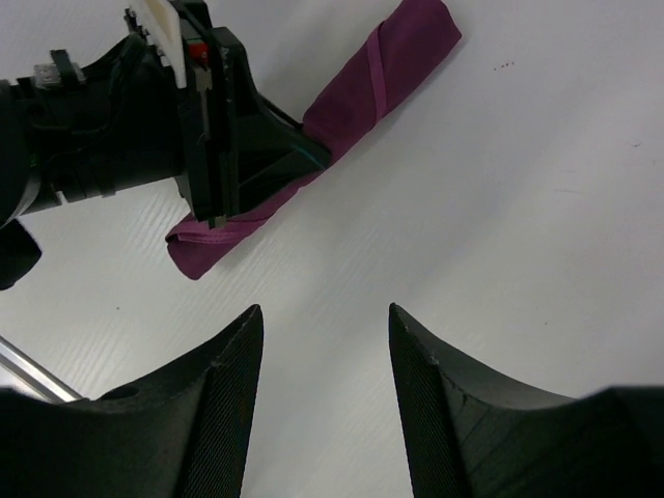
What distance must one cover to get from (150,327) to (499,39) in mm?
346

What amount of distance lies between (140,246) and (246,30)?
0.609 feet

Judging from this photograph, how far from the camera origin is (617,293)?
299mm

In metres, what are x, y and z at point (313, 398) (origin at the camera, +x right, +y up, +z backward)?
(-0.014, -0.124, -0.338)

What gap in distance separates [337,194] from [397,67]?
0.10 metres

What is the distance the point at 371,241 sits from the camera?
30.9cm

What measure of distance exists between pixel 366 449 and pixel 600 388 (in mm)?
192

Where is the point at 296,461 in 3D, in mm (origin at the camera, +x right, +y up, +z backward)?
(-29, -184, -351)

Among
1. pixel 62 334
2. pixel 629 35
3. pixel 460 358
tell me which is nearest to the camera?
pixel 460 358

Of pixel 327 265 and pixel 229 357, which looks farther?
pixel 327 265

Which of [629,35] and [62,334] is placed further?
[62,334]

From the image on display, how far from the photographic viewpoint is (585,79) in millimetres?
274

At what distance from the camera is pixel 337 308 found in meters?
0.32

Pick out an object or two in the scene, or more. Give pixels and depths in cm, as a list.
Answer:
- napkin (379, 78): 26.8 cm

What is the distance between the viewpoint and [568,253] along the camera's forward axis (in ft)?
0.97

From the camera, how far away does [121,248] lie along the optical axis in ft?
1.09

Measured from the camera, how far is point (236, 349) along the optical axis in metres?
0.10

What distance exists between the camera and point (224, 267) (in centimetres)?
32.5
